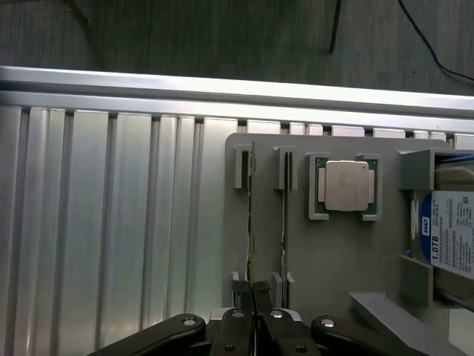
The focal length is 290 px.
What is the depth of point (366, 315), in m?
0.237
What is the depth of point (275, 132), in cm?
27.0
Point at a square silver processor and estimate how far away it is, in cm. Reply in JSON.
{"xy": [348, 177], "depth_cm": 25.0}
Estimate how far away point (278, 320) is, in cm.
10.5
